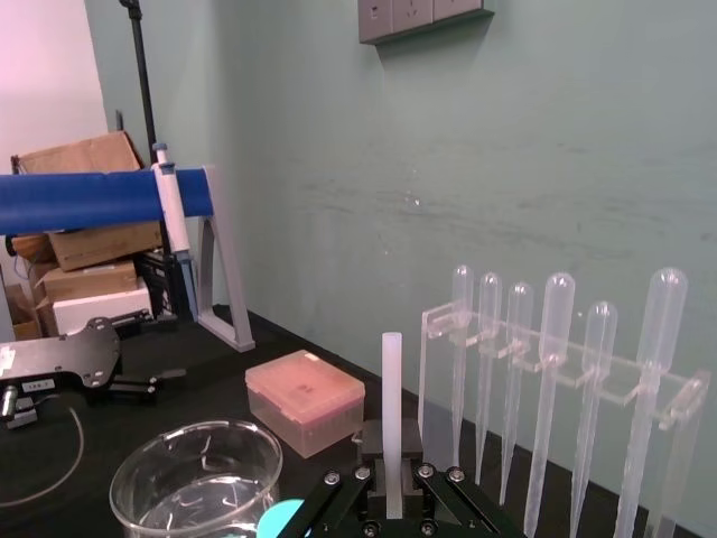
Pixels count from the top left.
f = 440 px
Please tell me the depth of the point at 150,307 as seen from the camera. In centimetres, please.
163.0 centimetres
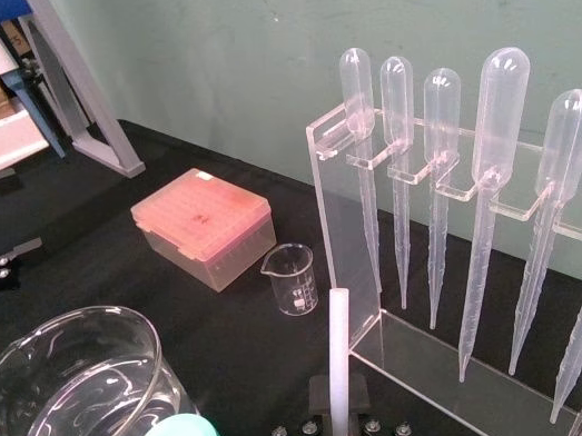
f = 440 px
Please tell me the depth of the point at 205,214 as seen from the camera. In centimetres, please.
40.7 centimetres
